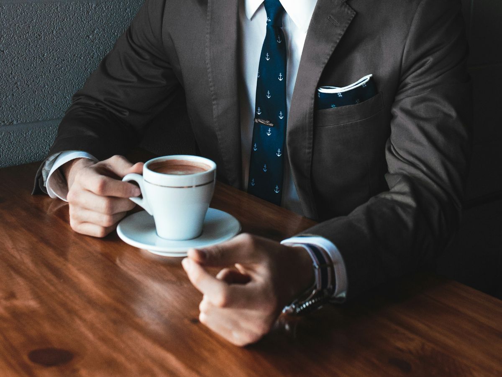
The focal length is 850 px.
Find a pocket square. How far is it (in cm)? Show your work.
Position in the image: (346, 93)
Opposite edges: (316, 102), (375, 86)
Span in the image = sqrt((375 - 316)^2 + (102 - 86)^2) = 61 px
Actual span: about 8.5 cm
Distance = focal length * actual span / span in the image = 850 * 8.5 / 61 = 118.4 cm
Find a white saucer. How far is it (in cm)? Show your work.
Position in the image: (164, 247)
Opposite edges: (119, 236), (239, 230)
Span in the image = sqrt((239 - 119)^2 + (236 - 230)^2) = 120 px
Actual span: about 14.0 cm
Distance = focal length * actual span / span in the image = 850 * 14.0 / 120 = 99.2 cm
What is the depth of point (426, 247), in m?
0.981
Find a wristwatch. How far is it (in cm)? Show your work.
Position in the image: (318, 285)
Opposite edges: (306, 313), (324, 251)
Span in the image = sqrt((324 - 306)^2 + (313 - 251)^2) = 65 px
Actual span: about 6.6 cm
Distance = focal length * actual span / span in the image = 850 * 6.6 / 65 = 86.3 cm
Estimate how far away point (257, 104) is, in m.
1.265
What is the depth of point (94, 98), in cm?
133.6
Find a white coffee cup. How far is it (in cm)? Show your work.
Position in the image: (176, 194)
Opposite edges: (174, 155), (179, 239)
Span in the image = sqrt((179 - 174)^2 + (239 - 155)^2) = 84 px
Actual span: about 9.5 cm
Distance = focal length * actual span / span in the image = 850 * 9.5 / 84 = 96.1 cm
